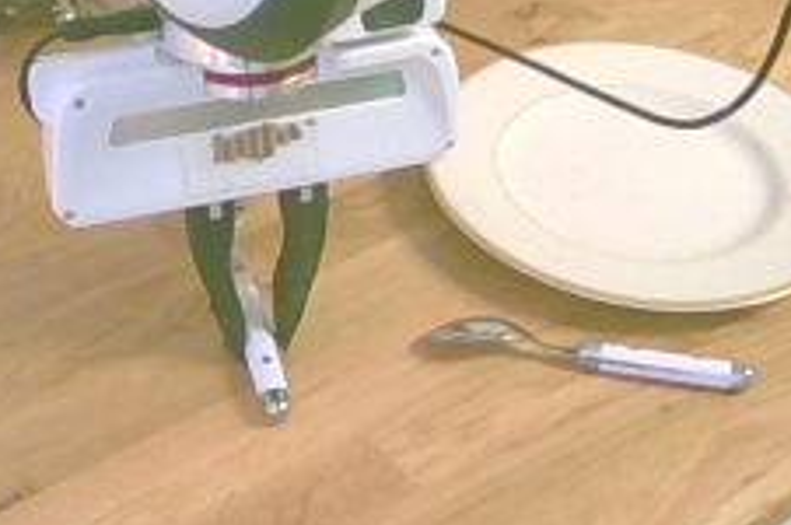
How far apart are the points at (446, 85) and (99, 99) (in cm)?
16.4
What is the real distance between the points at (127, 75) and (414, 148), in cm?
14.9
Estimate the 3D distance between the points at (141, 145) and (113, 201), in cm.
3.0
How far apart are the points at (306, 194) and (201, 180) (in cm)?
5.8
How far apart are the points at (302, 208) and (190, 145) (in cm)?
7.3
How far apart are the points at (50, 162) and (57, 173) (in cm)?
0.6
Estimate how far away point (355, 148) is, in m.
0.66
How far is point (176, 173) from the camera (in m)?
0.64
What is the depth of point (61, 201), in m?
0.63
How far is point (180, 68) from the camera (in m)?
0.61
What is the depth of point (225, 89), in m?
0.61
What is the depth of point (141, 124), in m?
0.62
